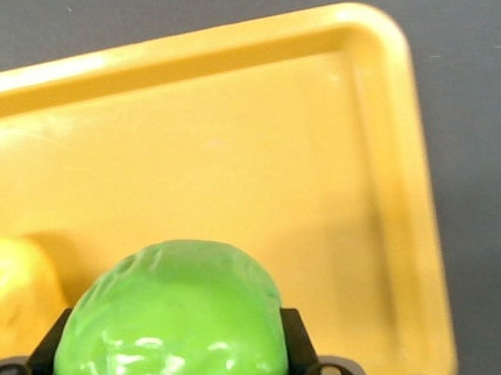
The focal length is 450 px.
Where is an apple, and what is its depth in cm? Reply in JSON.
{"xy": [169, 342], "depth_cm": 10.3}
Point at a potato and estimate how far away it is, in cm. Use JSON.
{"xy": [6, 290], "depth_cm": 25.4}
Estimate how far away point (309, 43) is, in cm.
28.6
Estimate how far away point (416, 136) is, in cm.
27.4
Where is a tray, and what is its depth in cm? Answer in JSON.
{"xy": [210, 162], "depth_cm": 30.3}
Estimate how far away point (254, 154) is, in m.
0.302
